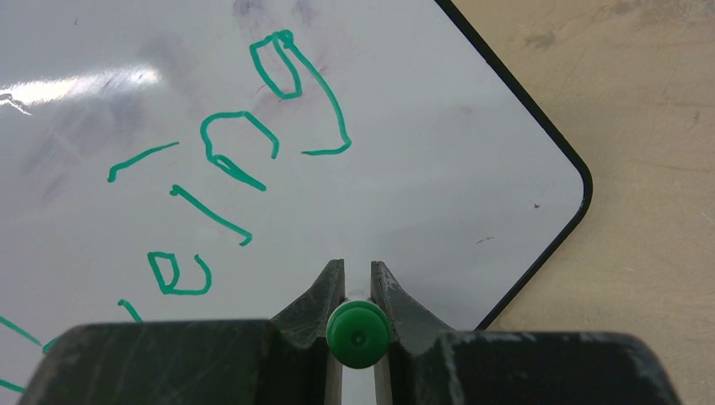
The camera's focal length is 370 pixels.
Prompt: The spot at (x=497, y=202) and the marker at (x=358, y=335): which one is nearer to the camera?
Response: The marker at (x=358, y=335).

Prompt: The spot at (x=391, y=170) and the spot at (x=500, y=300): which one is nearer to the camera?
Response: The spot at (x=391, y=170).

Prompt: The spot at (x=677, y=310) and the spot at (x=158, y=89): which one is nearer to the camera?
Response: The spot at (x=158, y=89).

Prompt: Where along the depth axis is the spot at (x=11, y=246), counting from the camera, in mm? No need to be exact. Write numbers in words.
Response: One hundred forty-eight millimetres.

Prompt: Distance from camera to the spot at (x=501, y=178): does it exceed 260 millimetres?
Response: Nope.

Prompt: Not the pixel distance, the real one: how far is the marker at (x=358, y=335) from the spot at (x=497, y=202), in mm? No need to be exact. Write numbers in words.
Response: One hundred twenty-two millimetres.

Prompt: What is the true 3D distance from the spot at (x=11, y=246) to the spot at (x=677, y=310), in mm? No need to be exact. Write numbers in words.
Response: Three hundred nine millimetres.

